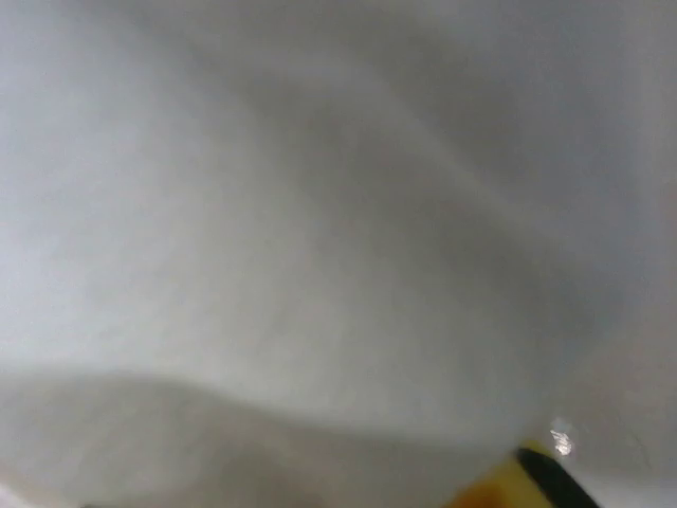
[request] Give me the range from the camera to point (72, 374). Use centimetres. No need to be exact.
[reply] 11 centimetres
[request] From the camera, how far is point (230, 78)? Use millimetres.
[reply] 101 millimetres
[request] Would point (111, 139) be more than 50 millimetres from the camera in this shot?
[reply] yes
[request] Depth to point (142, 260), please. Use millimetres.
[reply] 111 millimetres
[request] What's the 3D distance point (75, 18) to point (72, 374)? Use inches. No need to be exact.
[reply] 4 inches
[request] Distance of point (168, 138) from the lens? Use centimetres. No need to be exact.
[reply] 11 centimetres
